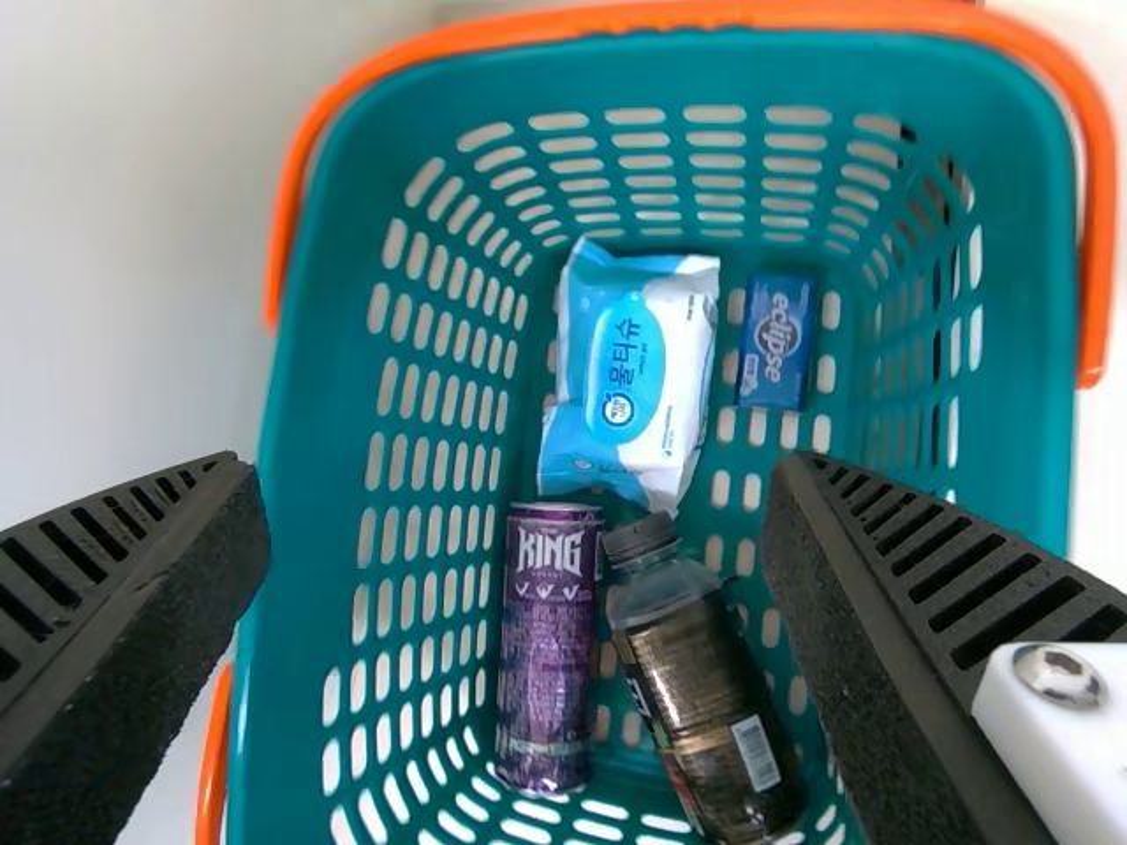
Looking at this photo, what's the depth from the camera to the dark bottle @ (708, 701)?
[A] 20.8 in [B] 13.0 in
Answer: [B] 13.0 in
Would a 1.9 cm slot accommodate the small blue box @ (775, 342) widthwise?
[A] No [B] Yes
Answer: [A] No
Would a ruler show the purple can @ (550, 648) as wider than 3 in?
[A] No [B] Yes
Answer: [A] No
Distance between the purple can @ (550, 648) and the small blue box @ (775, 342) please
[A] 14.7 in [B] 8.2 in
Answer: [B] 8.2 in
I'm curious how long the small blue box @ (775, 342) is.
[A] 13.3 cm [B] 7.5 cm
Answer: [B] 7.5 cm
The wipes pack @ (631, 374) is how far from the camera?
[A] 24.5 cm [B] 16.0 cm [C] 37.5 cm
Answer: [C] 37.5 cm
